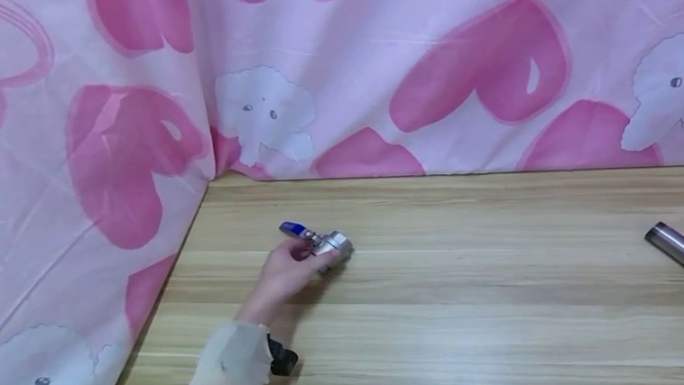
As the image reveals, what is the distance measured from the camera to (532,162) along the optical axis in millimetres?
617

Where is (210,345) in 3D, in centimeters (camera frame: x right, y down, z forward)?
(-13.1, 17.6, 45.9)

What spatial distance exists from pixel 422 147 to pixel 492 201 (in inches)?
5.68

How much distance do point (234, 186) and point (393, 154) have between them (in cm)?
29.0

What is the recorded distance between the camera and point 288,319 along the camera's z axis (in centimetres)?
59.8

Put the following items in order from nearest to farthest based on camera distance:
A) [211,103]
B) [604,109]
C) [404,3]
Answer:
1. [404,3]
2. [604,109]
3. [211,103]

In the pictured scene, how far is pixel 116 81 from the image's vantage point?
0.560 metres

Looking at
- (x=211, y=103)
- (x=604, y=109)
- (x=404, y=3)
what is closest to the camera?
(x=404, y=3)

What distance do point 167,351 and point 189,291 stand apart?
94mm

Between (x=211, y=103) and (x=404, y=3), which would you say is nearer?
(x=404, y=3)

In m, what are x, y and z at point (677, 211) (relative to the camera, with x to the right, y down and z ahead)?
(0.475, 0.028, 0.518)

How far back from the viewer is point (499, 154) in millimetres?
629

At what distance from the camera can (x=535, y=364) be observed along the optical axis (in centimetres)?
46.5

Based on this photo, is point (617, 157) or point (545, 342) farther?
point (617, 157)

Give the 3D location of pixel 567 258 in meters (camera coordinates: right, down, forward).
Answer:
(0.310, 0.100, 0.528)

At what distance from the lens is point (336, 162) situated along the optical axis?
2.274ft

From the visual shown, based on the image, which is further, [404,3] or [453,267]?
[453,267]

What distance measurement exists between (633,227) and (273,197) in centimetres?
56.1

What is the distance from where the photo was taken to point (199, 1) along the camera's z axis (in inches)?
21.56

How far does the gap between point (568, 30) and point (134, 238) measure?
633mm

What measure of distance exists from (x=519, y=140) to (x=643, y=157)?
0.191m

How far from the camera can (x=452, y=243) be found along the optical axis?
23.27 inches

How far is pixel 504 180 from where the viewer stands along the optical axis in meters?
0.654
